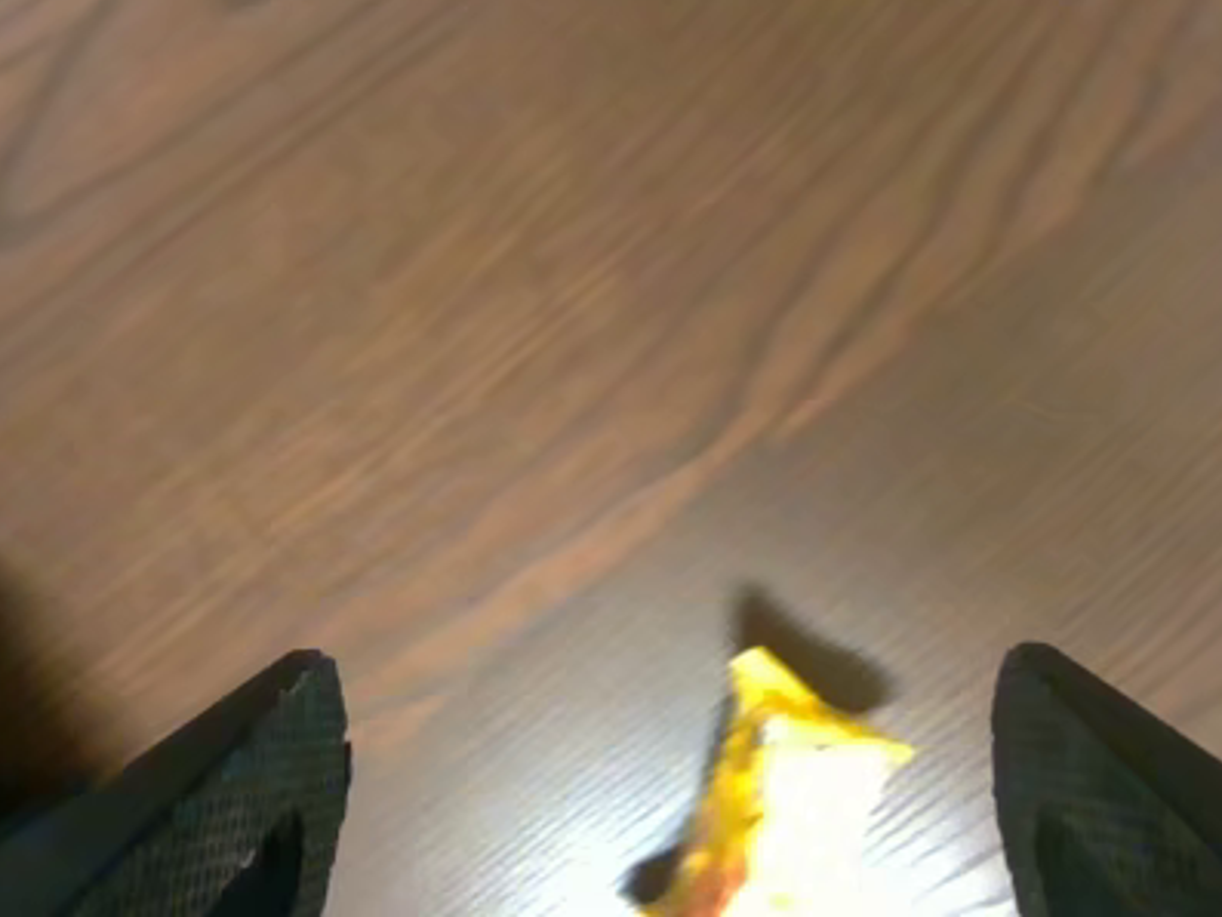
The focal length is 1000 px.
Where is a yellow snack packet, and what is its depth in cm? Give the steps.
Pixel: (804, 764)
Edge pixels: (708, 782), (863, 833)
Size in the image = √((863 − 708)² + (833 − 782)²) = 163 px
Physical size ≈ 5.4 cm
Distance = focal length × physical size / size in the image = 1000 × 5.4 / 163 = 33.1 cm
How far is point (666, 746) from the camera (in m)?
0.357
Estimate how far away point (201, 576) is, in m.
0.369
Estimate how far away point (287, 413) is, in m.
0.368
